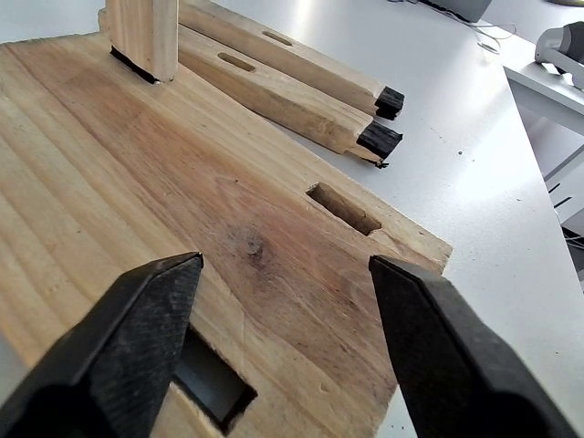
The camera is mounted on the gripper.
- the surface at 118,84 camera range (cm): 15.4
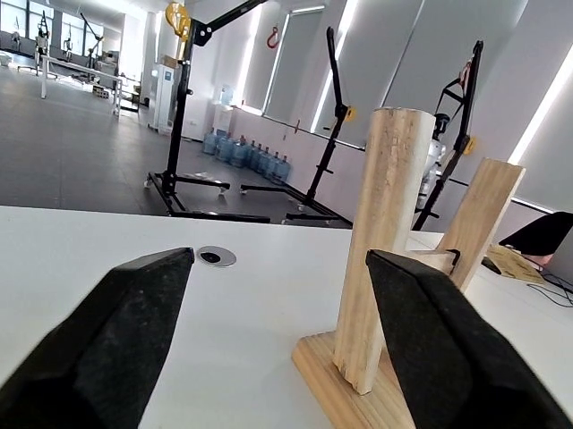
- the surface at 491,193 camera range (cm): 20.9
